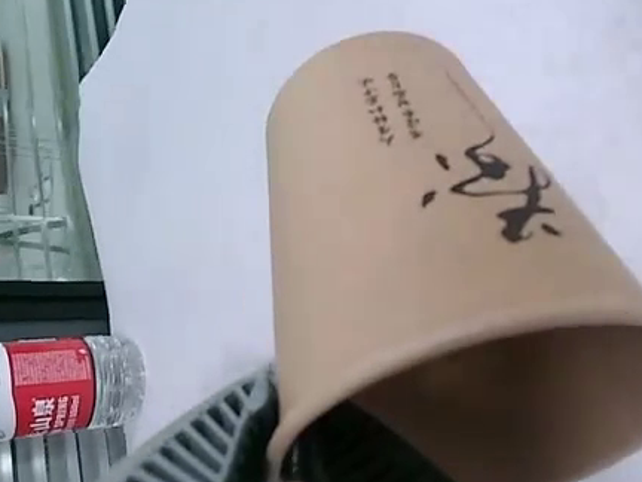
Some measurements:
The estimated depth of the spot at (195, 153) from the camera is 41.2 centimetres.
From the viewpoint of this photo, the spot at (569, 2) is 20.0 centimetres away.
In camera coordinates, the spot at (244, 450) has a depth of 10.8 centimetres.
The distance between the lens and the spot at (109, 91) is 54.7 centimetres.
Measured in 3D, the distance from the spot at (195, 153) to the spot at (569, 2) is 26.0 centimetres.
